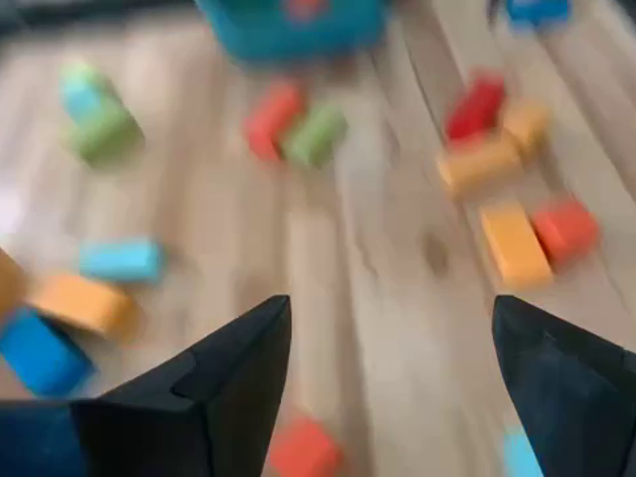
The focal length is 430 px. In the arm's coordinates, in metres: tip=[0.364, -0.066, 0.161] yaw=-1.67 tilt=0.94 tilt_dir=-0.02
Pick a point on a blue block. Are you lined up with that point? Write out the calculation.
Blue block: at (51, 365)
Where the gripper would land if lowered straight down: (410, 437)
Offset right in the picture ≈ -0.223 m
Offset up in the picture ≈ 0.041 m
Picture right, in the arm's axes = (cos(yaw), sin(yaw)) = (cos(-1.67), sin(-1.67)) = (-0.099, -0.995)
Picture up, in the arm's axes = (-sin(yaw), cos(yaw)) = (0.995, -0.099)
Move = offset right × picture right + offset up × picture up = -0.223 × (-0.099, -0.995) + 0.041 × (0.995, -0.099) = (0.063, 0.218) m
Target = tip + move = (0.364, -0.066) + (0.063, 0.218) = (0.427, 0.152) m
Distance to move = √(0.063² + 0.218²) = 0.227 m
Lined up (within 0.02 m)? 0.227 ≥ 0.02, so no
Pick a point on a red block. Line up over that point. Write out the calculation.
Red block: at (471, 121)
Where the gripper would land if lowered straight down: (410, 437)
Offset right in the picture ≈ 0.065 m
Offset up in the picture ≈ 0.228 m
Picture right, in the arm's axes = (cos(yaw), sin(yaw)) = (cos(-1.67), sin(-1.67)) = (-0.099, -0.995)
Picture up, in the arm's axes = (-sin(yaw), cos(yaw)) = (0.995, -0.099)
Move = offset right × picture right + offset up × picture up = 0.065 × (-0.099, -0.995) + 0.228 × (0.995, -0.099) = (0.220, -0.087) m
Target = tip + move = (0.364, -0.066) + (0.220, -0.087) = (0.584, -0.153) m
Distance to move = √(0.220² + (-0.087)²) = 0.237 m
Lined up already (within 0.02 m)? 0.237 ≥ 0.02, so no
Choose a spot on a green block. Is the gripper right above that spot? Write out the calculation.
Green block: at (312, 138)
Where the gripper would land if lowered straight down: (410, 437)
Offset right in the picture ≈ -0.069 m
Offset up in the picture ≈ 0.238 m
Picture right, in the arm's axes = (cos(yaw), sin(yaw)) = (cos(-1.67), sin(-1.67)) = (-0.099, -0.995)
Picture up, in the arm's axes = (-sin(yaw), cos(yaw)) = (0.995, -0.099)
Move = offset right × picture right + offset up × picture up = -0.069 × (-0.099, -0.995) + 0.238 × (0.995, -0.099) = (0.244, 0.045) m
Target = tip + move = (0.364, -0.066) + (0.244, 0.045) = (0.608, -0.021) m
Distance to move = √(0.244² + 0.045²) = 0.248 m
Lined up (within 0.02 m)? 0.248 ≥ 0.02, so no
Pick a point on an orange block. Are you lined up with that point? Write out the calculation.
Orange block: at (512, 240)
Where the gripper would land if lowered straight down: (410, 437)
Offset right in the picture ≈ 0.079 m
Offset up in the picture ≈ 0.122 m
Picture right, in the arm's axes = (cos(yaw), sin(yaw)) = (cos(-1.67), sin(-1.67)) = (-0.099, -0.995)
Picture up, in the arm's axes = (-sin(yaw), cos(yaw)) = (0.995, -0.099)
Move = offset right × picture right + offset up × picture up = 0.079 × (-0.099, -0.995) + 0.122 × (0.995, -0.099) = (0.114, -0.091) m
Target = tip + move = (0.364, -0.066) + (0.114, -0.091) = (0.478, -0.157) m
Distance to move = √(0.114² + (-0.091)²) = 0.146 m
Lined up (within 0.02 m)? 0.146 ≥ 0.02, so no
